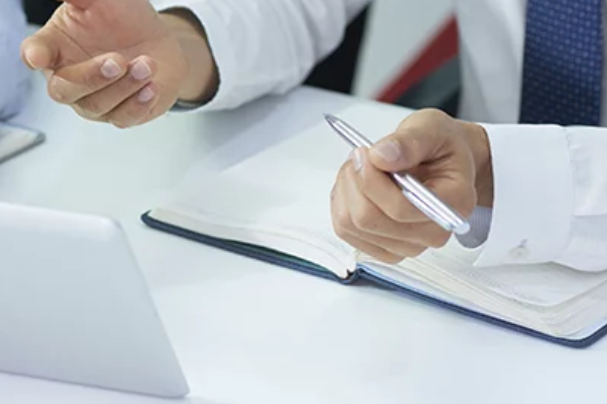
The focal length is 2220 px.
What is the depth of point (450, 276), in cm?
126.5
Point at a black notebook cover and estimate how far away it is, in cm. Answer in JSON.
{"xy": [415, 295], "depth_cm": 126.3}
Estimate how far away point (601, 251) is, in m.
1.28
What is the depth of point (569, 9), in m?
1.50
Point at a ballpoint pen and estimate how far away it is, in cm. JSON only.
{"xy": [407, 185], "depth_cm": 122.4}
